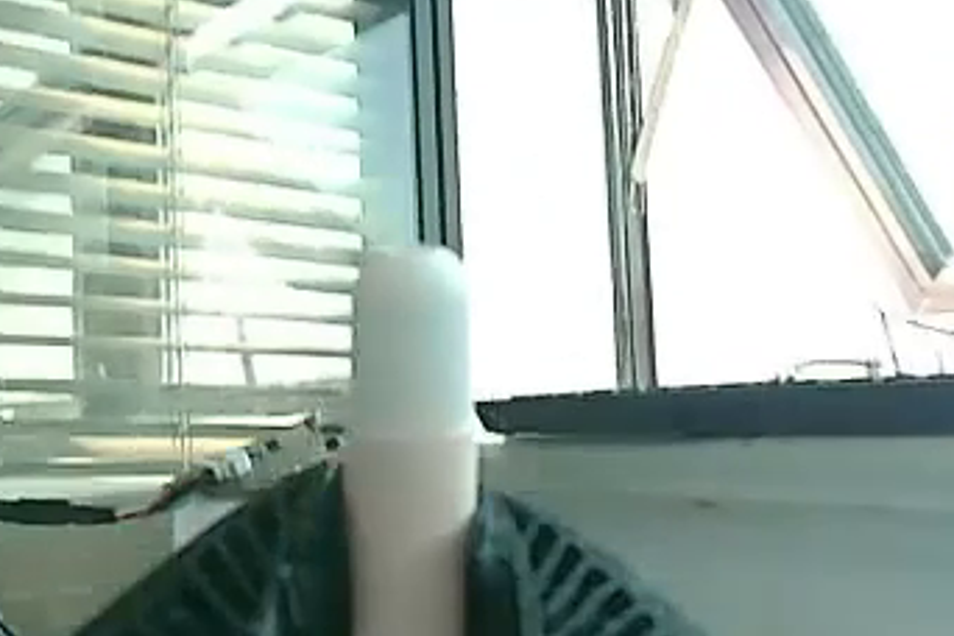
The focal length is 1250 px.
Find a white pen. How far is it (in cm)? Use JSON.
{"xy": [408, 383], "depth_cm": 12.4}
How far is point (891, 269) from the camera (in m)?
0.929
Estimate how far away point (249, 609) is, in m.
0.105
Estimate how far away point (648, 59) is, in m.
0.935
